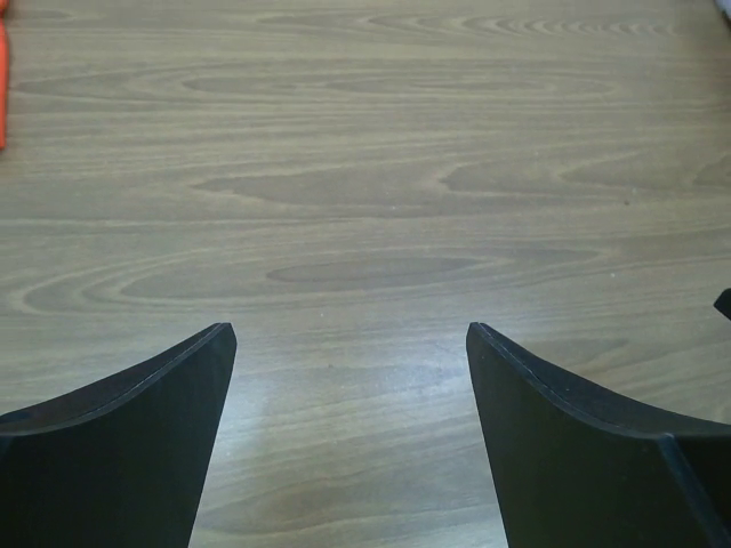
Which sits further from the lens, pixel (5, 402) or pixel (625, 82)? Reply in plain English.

Pixel (625, 82) is the farther one.

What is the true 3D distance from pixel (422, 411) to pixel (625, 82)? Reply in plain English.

They're about 0.378 m apart.

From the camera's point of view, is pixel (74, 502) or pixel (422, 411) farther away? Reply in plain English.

Pixel (422, 411) is the more distant one.

